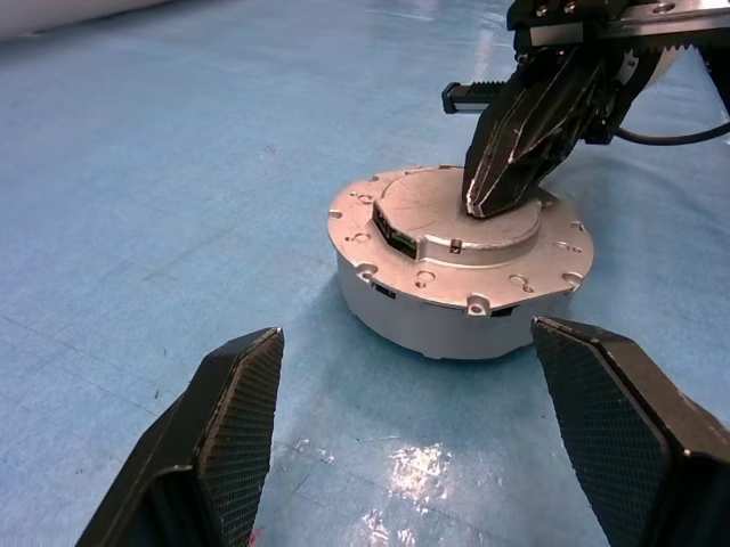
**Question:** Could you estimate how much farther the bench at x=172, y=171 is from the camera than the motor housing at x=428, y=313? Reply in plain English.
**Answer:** About 4.0 inches further away.

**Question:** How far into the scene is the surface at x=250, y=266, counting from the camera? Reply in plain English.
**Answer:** Roughly 7.4 inches.

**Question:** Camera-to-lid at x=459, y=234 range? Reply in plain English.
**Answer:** I'd estimate 5.6 inches.

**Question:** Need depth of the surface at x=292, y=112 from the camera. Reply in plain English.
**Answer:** Close to 11.4 inches.

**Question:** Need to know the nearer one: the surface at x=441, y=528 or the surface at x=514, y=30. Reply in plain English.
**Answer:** I'd say the surface at x=441, y=528.

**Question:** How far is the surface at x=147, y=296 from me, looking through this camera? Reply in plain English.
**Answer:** Estimated at 6.7 inches.

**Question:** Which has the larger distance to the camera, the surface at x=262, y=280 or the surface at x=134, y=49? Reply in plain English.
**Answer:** The surface at x=134, y=49 is the more distant one.

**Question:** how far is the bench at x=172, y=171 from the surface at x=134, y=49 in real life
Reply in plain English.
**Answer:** Around 8.1 inches, point to point.

